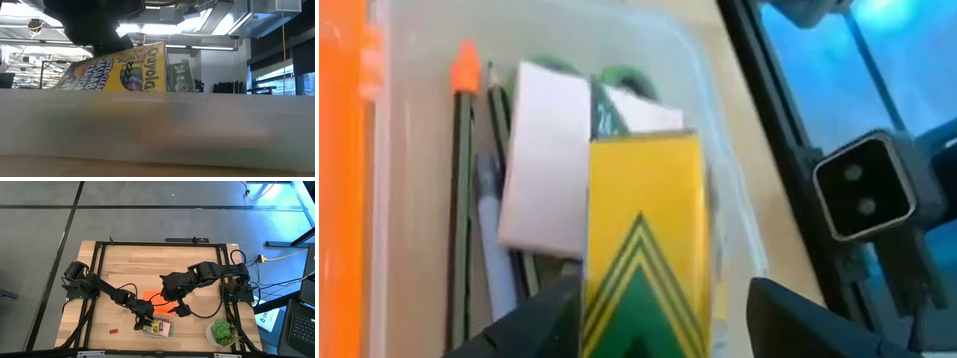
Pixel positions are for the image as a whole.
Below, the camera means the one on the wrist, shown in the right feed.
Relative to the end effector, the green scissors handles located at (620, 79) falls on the left.
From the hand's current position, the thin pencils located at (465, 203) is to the left.
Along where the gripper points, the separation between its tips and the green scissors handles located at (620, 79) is 13.1 cm.
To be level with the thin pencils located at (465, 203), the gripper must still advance 6.2 cm.
